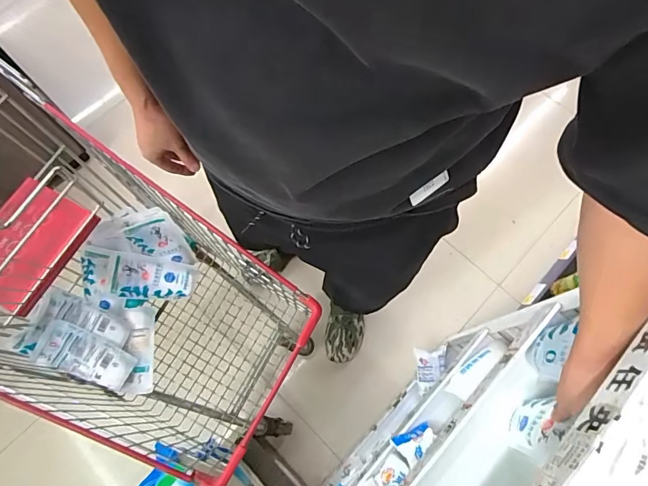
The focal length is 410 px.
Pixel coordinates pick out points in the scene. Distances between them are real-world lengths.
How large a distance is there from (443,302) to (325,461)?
0.64 metres

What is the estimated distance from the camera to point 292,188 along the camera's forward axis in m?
0.35

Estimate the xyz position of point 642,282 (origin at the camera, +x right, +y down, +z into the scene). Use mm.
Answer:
(305, 38, 395)

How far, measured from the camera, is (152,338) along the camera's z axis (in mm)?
962

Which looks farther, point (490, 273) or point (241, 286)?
point (490, 273)

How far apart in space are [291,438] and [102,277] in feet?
2.42

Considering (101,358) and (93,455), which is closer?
(101,358)

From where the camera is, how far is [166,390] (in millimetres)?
951

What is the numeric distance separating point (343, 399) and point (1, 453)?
3.634ft

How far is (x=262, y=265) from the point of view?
0.76m

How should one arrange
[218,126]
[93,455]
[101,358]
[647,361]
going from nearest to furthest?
[218,126] → [647,361] → [101,358] → [93,455]

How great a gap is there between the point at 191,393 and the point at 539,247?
1.20m

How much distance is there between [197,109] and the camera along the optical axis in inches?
12.00

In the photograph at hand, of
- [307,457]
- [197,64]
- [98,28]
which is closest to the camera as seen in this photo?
[197,64]

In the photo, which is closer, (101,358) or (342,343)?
(101,358)

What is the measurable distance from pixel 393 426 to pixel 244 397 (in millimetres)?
530

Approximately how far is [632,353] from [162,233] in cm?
85.5

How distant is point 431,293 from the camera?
1441 mm

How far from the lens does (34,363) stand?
887 millimetres

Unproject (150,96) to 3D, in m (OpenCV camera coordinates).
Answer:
(-0.227, -0.192, 0.538)

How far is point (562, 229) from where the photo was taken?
141.7cm

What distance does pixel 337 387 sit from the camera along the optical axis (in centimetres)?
141.5

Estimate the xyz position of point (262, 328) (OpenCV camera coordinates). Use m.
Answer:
(-0.147, 0.204, 0.985)
